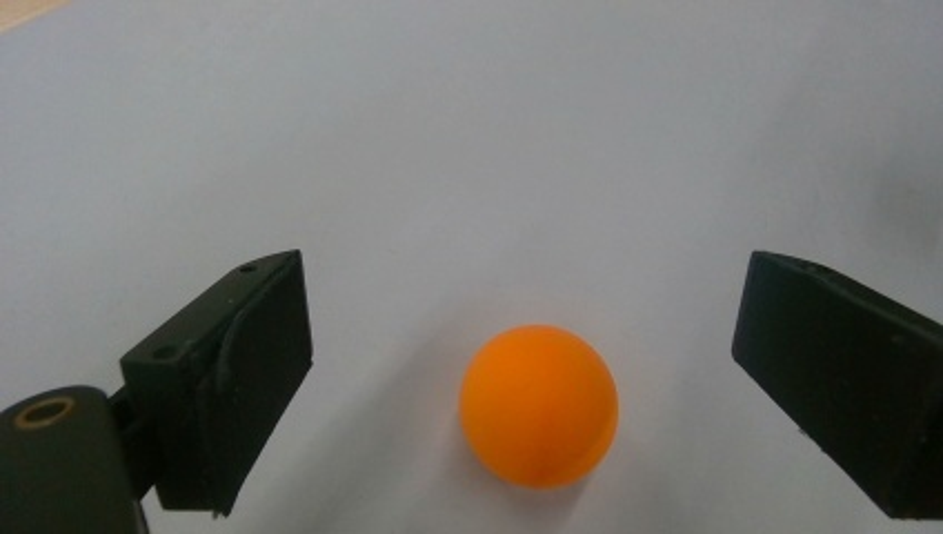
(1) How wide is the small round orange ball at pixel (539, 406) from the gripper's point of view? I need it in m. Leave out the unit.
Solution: 0.038
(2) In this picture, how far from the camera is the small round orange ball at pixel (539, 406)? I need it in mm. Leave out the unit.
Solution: 109
